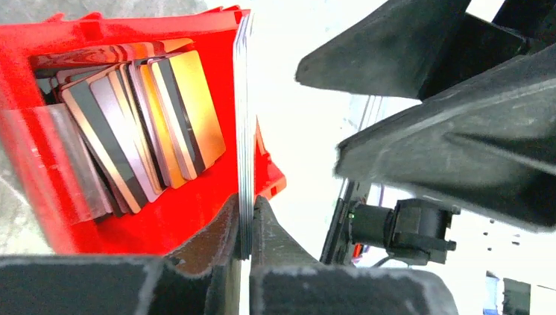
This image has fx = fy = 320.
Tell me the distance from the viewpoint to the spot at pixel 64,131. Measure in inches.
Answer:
The z-distance from the camera to the spot at pixel 64,131 is 4.4 in.
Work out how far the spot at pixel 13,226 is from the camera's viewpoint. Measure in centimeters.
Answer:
From where the picture was taken, the spot at pixel 13,226 is about 16.5 cm away.
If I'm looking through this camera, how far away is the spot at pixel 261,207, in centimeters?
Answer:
The spot at pixel 261,207 appears at a camera distance of 12.1 cm.
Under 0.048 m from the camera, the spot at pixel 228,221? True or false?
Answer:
false
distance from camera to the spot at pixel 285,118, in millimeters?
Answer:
The camera is separated from the spot at pixel 285,118 by 371 mm.
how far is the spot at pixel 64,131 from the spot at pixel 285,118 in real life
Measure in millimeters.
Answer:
The 3D distance between the spot at pixel 285,118 and the spot at pixel 64,131 comes to 275 mm.
